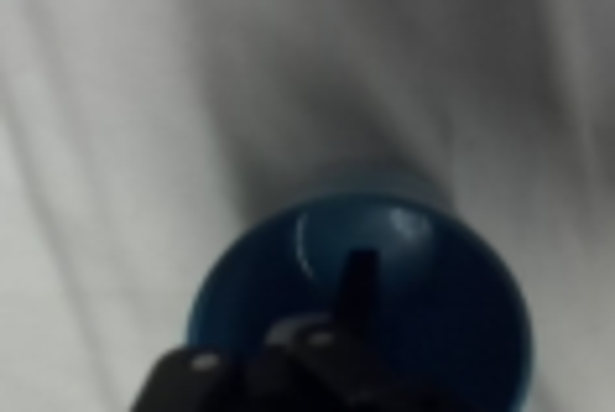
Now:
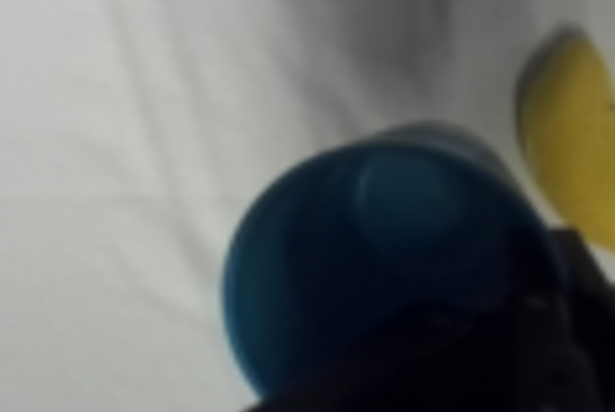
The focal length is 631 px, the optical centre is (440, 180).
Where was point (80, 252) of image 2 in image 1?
[36, 377]
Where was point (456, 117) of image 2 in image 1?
[610, 161]
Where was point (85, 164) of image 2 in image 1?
[44, 244]
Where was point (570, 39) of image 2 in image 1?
out of view
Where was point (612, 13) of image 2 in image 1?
out of view
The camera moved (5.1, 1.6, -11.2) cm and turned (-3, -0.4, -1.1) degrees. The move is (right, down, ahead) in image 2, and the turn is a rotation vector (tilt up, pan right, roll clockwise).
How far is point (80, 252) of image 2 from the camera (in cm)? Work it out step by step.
Same point in image 1: (36, 377)
Lens distortion: small
Corrected for the turn = (36, 377) rotated by (3, 0.4, 1.1) degrees = (45, 333)
Parallax in y = 333 - 252 = 81 px
Pixels from centre = 333 - 180 = 153 px
Depth = (focal length * move down - pixels from centre * move ahead) / parallax = (631 * 1.6 - 153 * (-11.2)) / 81 = (1009.6 - (-1713.6)) / 81 = 2723.2 / 81 = 33.6 cm
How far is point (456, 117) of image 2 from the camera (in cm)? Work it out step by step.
Same point in image 1: (610, 161)
Lens distortion: small
Corrected for the turn = (610, 161) rotated by (3, 0.4, 1.1) degrees = (616, 131)
Parallax in x = 616 - 456 = 160 px
Pixels from centre = 616 - 440 = 176 px
Depth = (focal length * move right - pixels from centre * move ahead) / parallax = (631 * 5.1 - 176 * (-11.2)) / 160 = (3218.1 - (-1971.2)) / 160 = 5189.3 / 160 = 32.4 cm
